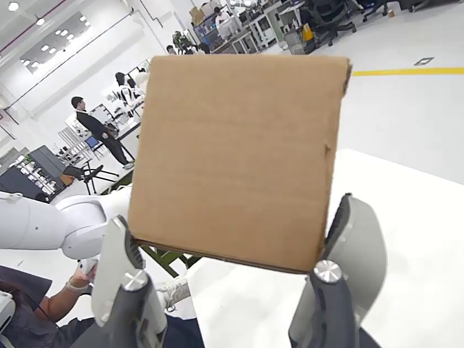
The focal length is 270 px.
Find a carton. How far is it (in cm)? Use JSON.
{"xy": [235, 156], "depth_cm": 9.9}
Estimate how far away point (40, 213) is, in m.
0.438
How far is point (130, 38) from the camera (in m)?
5.827
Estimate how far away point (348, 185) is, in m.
0.644
